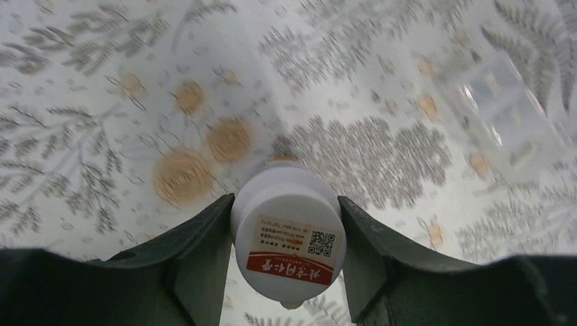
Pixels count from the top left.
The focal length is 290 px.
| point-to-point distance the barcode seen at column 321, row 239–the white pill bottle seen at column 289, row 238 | 1.1 cm |
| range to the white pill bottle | 10.1 cm |
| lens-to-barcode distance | 10.2 cm |
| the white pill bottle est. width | 4.9 cm |
